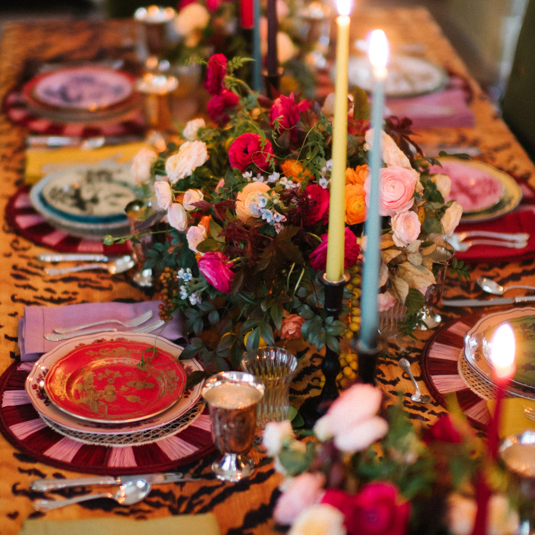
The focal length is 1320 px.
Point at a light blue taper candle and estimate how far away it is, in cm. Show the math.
Location: (373, 212)
Edges: (367, 347), (381, 29)
Apparent span = √((381 − 367)² + (347 − 29)²) = 318 px
Real span ≈ 42.6 cm
Depth = focal length × real span ÷ apparent span = 1320 × 42.6 ÷ 318 = 176.8 cm
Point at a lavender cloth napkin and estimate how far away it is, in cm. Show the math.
Location: (81, 316)
Edges: (19, 329), (178, 315)
Apparent span = √((178 − 19)² + (329 − 315)²) = 160 px
Real span ≈ 28.3 cm
Depth = focal length × real span ÷ apparent span = 1320 × 28.3 ÷ 160 = 233.5 cm
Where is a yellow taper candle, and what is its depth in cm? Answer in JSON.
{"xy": [338, 134], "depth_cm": 180.8}
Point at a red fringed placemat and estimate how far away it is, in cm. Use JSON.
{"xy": [82, 452], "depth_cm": 202.1}
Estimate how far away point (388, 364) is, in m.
2.229
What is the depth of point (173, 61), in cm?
335.1
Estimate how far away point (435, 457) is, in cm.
169.2
